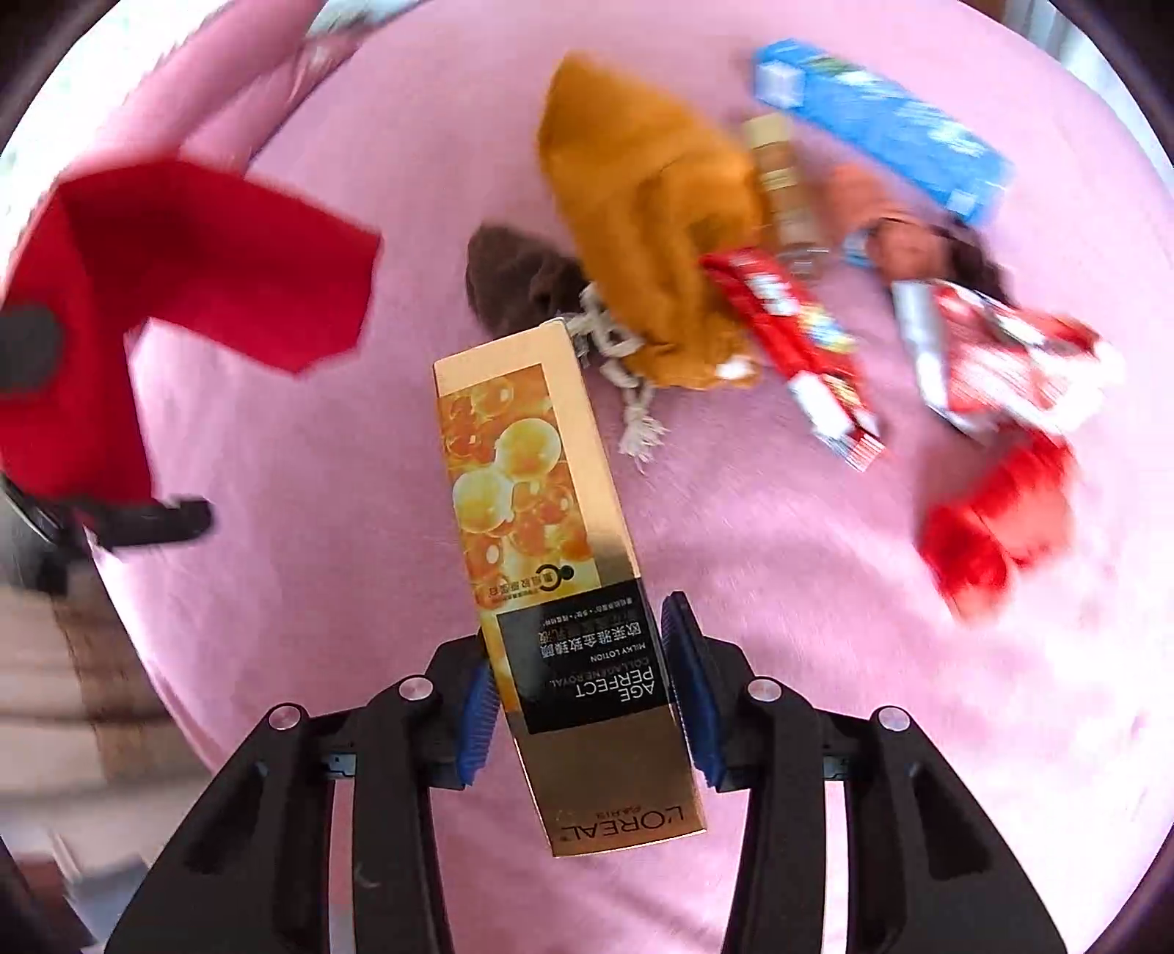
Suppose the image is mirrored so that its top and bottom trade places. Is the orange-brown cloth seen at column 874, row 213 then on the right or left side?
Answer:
right
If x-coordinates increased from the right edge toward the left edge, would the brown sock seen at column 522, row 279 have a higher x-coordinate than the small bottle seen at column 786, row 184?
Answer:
yes
